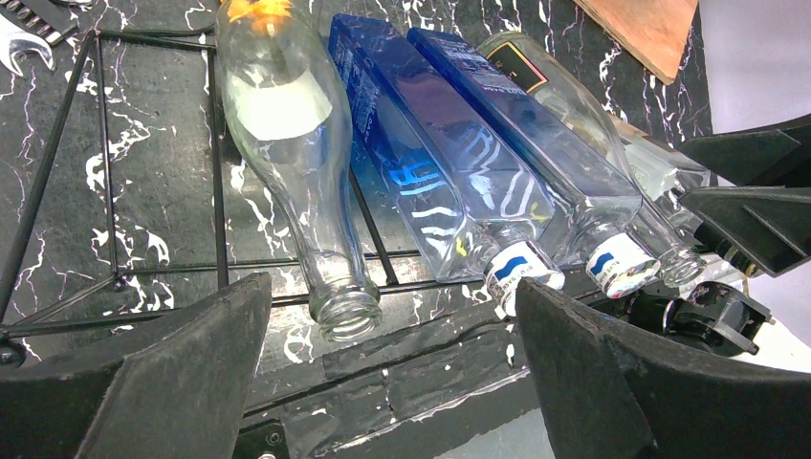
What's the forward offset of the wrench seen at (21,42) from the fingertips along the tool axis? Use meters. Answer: 0.223m
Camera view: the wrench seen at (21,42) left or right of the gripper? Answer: Left
